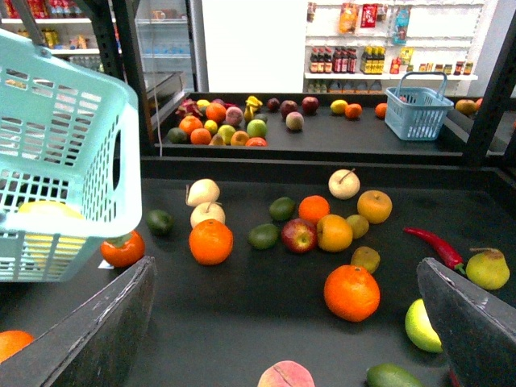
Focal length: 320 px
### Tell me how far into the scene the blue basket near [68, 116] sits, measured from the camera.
Somewhere near 50.2 centimeters.

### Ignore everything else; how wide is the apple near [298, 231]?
Around 7.8 centimeters, I'd say.

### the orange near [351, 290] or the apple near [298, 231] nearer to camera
The orange is closest.

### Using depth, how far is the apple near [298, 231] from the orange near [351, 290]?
About 19.6 centimeters, straight-line.

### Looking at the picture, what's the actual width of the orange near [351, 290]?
9.7 centimeters or so.

